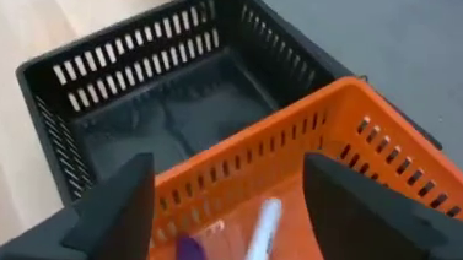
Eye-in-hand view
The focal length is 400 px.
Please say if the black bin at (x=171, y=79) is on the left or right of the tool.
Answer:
Left, I think.
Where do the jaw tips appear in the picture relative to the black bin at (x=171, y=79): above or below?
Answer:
The jaw tips appear below the black bin at (x=171, y=79) in the picture.
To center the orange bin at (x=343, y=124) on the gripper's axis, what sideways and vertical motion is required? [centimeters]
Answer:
It's 7.4 cm to the right and 3.6 cm down in the gripper's frame.
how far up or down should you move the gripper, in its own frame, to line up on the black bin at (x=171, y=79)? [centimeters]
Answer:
The up/down offset of the black bin at (x=171, y=79) from the tool axis, in the end effector's frame, is 3.3 cm down.
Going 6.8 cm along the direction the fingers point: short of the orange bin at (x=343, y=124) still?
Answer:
yes
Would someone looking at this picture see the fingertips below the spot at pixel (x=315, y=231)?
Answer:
No.
